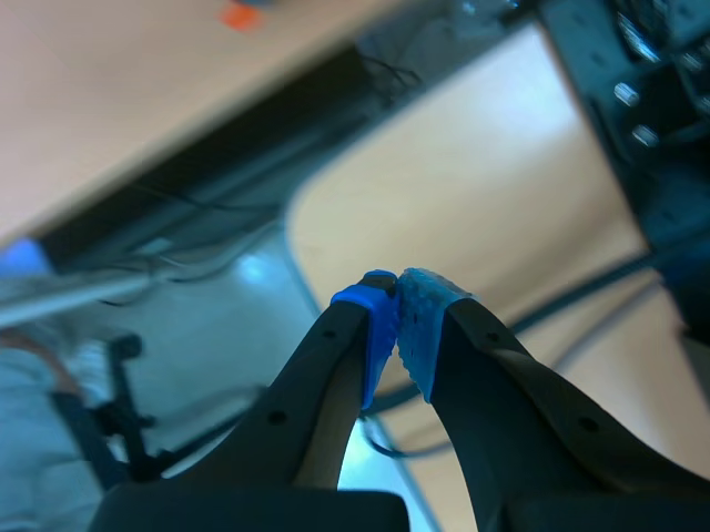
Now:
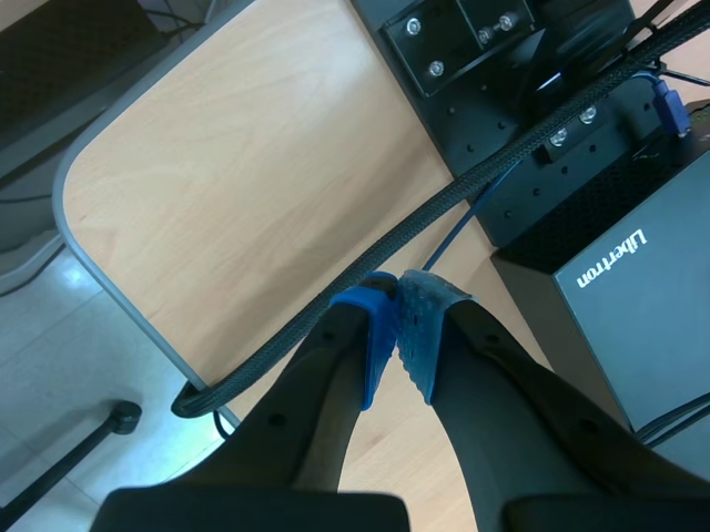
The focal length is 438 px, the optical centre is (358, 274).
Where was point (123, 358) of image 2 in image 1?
[277, 352]
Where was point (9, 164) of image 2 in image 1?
[241, 180]
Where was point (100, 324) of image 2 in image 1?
[265, 318]
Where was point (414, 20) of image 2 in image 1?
[624, 86]
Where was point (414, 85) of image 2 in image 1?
[615, 148]
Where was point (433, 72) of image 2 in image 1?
[637, 137]
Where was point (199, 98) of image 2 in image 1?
[409, 146]
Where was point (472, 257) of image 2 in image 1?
[651, 328]
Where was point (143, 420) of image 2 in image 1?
hidden
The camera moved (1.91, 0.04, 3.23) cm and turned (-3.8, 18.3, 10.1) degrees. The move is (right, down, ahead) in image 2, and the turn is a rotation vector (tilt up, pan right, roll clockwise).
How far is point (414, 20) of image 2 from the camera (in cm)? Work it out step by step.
In image 1: (624, 86)
Lens distortion: small
Without the rotation = (624, 86) rotated by (3.8, -18.3, -10.1) degrees = (430, 46)
Shift in y = 46 - 20 = 26 px
Pixels from centre = 46 - 274 = -228 px
Depth = (focal length · move down - pixels from centre · move ahead) / shift = (438 · 0.04 - (-228) · 3.23) / 26 = (17.52 - (-736.44)) / 26 = 753.96 / 26 = 29.0 cm
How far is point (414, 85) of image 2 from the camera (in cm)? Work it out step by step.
In image 1: (615, 148)
Lens distortion: small
Without the rotation = (615, 148) rotated by (3.8, -18.3, -10.1) degrees = (431, 104)
Shift in y = 104 - 85 = 19 px
Pixels from centre = 104 - 274 = -170 px
Depth = (focal length · move down - pixels from centre · move ahead) / shift = (438 · 0.04 - (-170) · 3.23) / 19 = (17.52 - (-549.1)) / 19 = 566.62 / 19 = 29.8 cm
